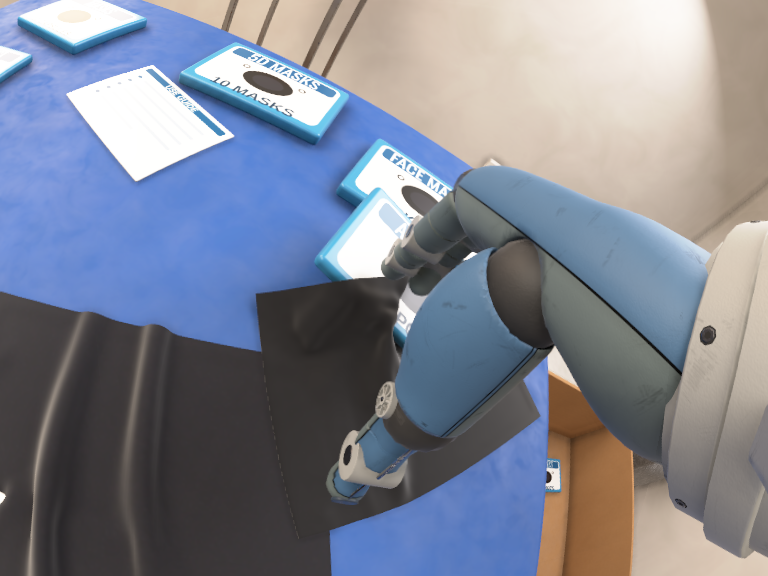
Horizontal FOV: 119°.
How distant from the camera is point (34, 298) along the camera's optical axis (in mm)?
216

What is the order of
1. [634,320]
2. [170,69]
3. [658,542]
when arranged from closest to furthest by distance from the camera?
[634,320] < [170,69] < [658,542]

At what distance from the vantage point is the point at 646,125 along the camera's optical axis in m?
1.486

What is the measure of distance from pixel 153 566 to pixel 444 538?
0.255m

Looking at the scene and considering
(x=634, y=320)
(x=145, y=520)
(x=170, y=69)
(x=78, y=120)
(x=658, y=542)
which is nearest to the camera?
(x=634, y=320)

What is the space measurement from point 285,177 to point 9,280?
0.335m

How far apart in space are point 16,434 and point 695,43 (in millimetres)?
2413

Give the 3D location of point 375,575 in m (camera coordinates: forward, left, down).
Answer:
(0.247, 0.007, 0.244)

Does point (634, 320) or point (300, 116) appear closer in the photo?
point (634, 320)

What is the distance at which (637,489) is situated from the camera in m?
1.498

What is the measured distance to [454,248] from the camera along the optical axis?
0.289 m

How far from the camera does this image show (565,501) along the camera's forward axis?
4.137 ft

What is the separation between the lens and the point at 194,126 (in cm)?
39.7

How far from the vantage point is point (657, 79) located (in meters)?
1.285

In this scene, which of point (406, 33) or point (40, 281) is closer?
point (40, 281)

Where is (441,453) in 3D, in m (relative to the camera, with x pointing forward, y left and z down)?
(0.341, -0.058, 0.166)

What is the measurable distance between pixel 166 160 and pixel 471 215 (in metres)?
0.363

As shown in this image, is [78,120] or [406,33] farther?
[406,33]

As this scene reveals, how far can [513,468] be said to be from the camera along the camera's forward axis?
0.373m

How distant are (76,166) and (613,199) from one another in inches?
93.48

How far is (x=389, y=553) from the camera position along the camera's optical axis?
0.865 ft

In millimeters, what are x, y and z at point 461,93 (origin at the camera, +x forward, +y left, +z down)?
(1686, -398, -1000)

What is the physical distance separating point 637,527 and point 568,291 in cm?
223.4
